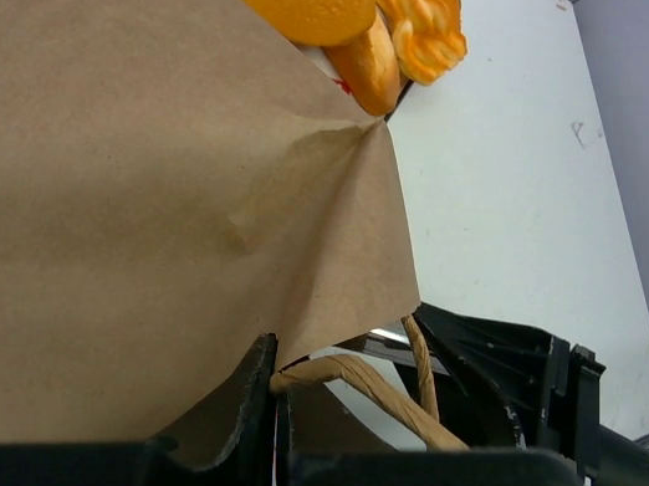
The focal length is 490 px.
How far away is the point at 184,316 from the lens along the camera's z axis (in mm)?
203

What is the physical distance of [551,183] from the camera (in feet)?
2.181

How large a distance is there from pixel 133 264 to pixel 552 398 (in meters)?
0.201

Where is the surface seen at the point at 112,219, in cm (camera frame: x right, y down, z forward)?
(-9.3, -1.0, 20.9)

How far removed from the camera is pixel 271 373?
10.7cm

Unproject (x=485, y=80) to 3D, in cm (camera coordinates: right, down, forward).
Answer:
(20.6, -20.9, 63.1)

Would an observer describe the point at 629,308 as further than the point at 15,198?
Yes

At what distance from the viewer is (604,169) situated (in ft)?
2.527

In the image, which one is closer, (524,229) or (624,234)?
(524,229)

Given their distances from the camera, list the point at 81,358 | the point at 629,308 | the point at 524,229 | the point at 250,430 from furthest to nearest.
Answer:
1. the point at 629,308
2. the point at 524,229
3. the point at 81,358
4. the point at 250,430

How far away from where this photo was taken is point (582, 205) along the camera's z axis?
699 mm

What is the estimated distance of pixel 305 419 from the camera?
81 millimetres

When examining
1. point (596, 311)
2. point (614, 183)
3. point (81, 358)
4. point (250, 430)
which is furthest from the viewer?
point (614, 183)

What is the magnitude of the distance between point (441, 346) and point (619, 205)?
2.192ft

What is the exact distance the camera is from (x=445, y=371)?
0.246 m

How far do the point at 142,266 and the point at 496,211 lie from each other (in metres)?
0.465

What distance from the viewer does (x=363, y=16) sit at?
0.406m

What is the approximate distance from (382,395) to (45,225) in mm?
174

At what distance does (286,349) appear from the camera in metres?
0.119

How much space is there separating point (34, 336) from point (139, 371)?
46 mm

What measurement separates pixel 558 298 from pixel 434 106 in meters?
0.285

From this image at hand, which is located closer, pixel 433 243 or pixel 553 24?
pixel 433 243

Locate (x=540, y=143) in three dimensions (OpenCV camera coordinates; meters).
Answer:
(0.295, -0.136, 0.673)
